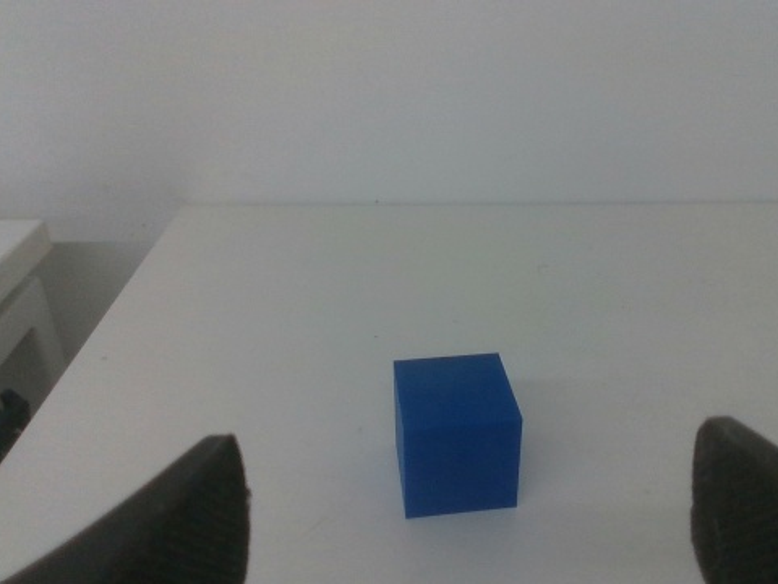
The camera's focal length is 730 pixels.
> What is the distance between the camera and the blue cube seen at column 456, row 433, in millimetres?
Roughly 307 mm from the viewpoint.
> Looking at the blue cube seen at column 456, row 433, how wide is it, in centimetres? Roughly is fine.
5 cm, roughly.
